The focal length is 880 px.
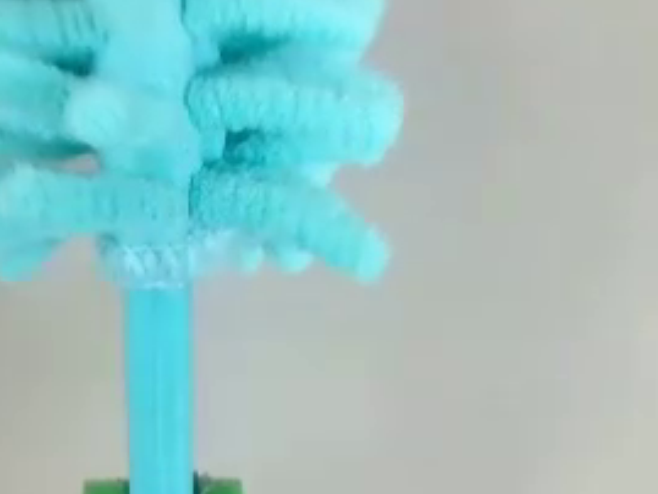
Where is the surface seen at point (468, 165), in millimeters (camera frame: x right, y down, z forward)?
(48, -28, 300)

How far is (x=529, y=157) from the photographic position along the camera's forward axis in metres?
0.311

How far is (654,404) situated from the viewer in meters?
0.385

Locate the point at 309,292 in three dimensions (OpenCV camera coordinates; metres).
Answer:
(-0.006, 0.014, 0.286)

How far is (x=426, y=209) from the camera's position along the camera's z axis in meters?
0.297

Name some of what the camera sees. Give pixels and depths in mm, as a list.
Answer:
- teal duster [145,30]: 111 mm

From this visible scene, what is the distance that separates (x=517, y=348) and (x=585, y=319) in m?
0.035

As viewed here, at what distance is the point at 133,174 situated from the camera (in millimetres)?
112

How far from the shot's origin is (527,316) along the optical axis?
1.090ft

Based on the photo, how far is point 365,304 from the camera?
0.975ft

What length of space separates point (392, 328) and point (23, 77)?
0.210 m

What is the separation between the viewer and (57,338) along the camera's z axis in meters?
0.251

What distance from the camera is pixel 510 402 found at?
0.341m
